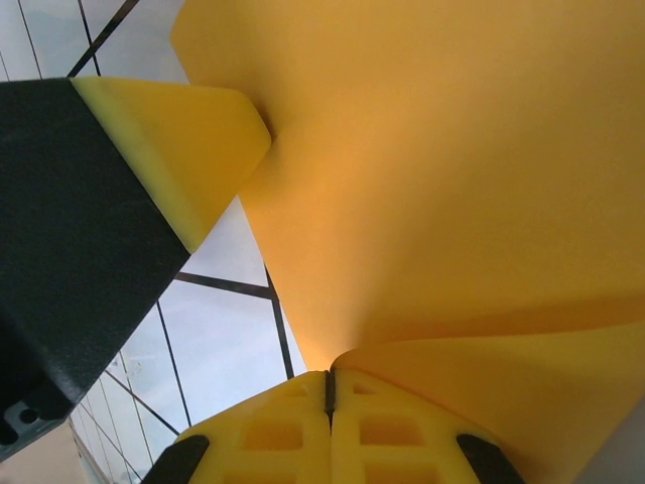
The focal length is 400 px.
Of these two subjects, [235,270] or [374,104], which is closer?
[374,104]

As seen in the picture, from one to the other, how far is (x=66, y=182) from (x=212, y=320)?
0.320 ft

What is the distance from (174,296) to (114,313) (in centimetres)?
11.0

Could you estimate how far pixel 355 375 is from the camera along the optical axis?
0.085m

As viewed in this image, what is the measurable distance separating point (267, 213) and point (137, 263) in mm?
45

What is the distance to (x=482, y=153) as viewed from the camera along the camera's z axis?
0.214 feet

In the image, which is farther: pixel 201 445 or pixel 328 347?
pixel 328 347

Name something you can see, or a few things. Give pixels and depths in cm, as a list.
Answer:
- paper [454, 182]: 7.0 cm

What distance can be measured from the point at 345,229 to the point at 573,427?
56 millimetres

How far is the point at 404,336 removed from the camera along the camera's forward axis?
8.7cm

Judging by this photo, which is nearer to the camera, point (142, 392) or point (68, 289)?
point (68, 289)

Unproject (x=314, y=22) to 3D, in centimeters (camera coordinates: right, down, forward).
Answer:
(-0.1, -4.6, 8.2)

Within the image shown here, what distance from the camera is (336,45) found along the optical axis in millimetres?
80

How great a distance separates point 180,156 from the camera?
76mm

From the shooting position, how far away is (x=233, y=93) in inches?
3.62

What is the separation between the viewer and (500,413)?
7.0 centimetres

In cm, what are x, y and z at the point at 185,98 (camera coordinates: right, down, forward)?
(-2.7, -3.0, 8.0)

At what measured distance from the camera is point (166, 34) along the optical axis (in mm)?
124
